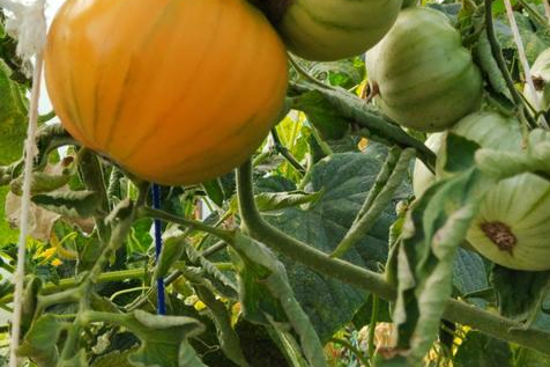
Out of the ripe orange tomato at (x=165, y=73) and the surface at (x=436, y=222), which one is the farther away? Of the ripe orange tomato at (x=165, y=73) and the surface at (x=436, y=222), the camera is farther from the ripe orange tomato at (x=165, y=73).
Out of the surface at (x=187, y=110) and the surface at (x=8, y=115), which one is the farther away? Of the surface at (x=187, y=110) and the surface at (x=8, y=115), the camera is farther from the surface at (x=8, y=115).
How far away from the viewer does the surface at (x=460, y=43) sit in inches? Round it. Looking through the camera, the surface at (x=460, y=43) is about 30 inches away.
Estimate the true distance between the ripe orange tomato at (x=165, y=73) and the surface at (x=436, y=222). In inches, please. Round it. Straight-line distance, the ripe orange tomato at (x=165, y=73) to the surface at (x=436, y=222): 6 inches.
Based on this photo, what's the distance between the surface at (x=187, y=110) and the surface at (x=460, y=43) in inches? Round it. As the crow flies, the surface at (x=187, y=110) to the surface at (x=460, y=43) is 9 inches.
